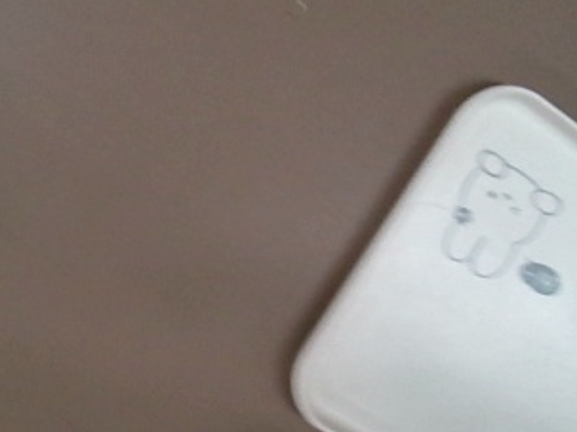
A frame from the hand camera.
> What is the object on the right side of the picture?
It looks like a white tray or lid with rounded corners and a cartoon animal drawn on it.
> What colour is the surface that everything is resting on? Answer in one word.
Brown
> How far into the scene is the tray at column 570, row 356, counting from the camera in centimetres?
46.3
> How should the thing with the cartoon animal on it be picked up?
Grip it gently by its rim.
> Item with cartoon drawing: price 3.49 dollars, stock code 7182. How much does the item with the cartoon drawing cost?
The item with the cartoon drawing costs 3.49 dollars.
